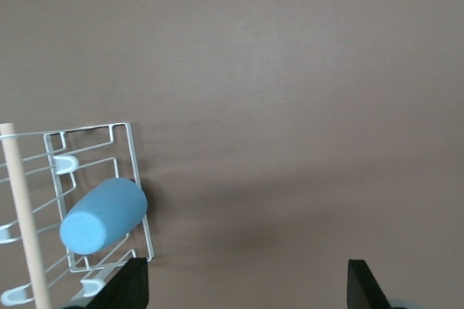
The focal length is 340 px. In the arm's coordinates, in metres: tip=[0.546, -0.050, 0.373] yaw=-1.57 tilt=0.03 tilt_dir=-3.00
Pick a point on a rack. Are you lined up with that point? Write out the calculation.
Rack: pixel (66, 164)
Going straight down, the gripper lands at: (263, 149)
Error right in the picture ≈ -0.222 m
Error up in the picture ≈ 0.010 m (as if seen from straight overhead; perspective puts the point's pixel below the landing spot)
Picture right, in the arm's axes = (cos(yaw), sin(yaw)) = (cos(-1.57), sin(-1.57)) = (0.001, -1.000)
Picture up, in the arm's axes = (-sin(yaw), cos(yaw)) = (1.000, 0.001)
Move = error right × picture right + error up × picture up = -0.222 × (0.001, -1.000) + 0.010 × (1.000, 0.001) = (0.010, 0.222) m
Target = tip + move = (0.546, -0.050) + (0.010, 0.222) = (0.556, 0.172) m
Length of the move = √(0.010² + 0.222²) = 0.222 m
Lined up (within 0.02 m)? 0.222 ≥ 0.02, so no
